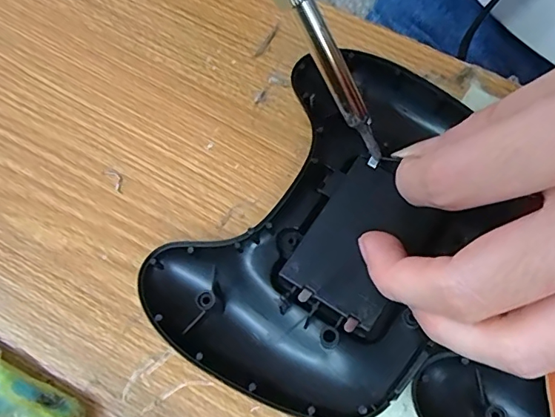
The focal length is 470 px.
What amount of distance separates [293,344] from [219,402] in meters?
0.03

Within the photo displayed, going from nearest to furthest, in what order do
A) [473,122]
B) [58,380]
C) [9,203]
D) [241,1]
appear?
[473,122] < [58,380] < [9,203] < [241,1]

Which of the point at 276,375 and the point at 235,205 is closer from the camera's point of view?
the point at 276,375

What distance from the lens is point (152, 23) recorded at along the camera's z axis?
21.6 cm

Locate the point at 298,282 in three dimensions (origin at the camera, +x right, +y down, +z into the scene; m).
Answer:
(0.007, 0.024, 0.153)

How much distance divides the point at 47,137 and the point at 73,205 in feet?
0.11

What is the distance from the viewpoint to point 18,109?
0.676ft

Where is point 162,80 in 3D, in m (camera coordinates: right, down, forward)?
(-0.048, -0.053, 0.204)

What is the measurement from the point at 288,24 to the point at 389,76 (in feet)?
0.19

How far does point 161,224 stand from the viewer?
18.1 cm

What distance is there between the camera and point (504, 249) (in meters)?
0.10

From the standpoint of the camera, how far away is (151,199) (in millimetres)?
185

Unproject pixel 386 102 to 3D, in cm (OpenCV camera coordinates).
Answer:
(4.2, -4.1, 18.2)

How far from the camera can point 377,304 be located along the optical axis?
0.484ft

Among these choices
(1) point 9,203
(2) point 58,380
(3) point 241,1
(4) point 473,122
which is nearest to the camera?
(4) point 473,122

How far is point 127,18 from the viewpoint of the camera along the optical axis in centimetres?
21.8

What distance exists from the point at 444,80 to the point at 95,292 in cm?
15.8

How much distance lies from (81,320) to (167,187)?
0.188ft

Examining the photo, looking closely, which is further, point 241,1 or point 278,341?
point 241,1

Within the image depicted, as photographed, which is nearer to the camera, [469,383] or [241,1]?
[469,383]

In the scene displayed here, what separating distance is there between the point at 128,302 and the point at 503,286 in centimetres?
12.5

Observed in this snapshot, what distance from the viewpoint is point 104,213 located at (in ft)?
0.61

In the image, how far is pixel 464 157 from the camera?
0.11 meters
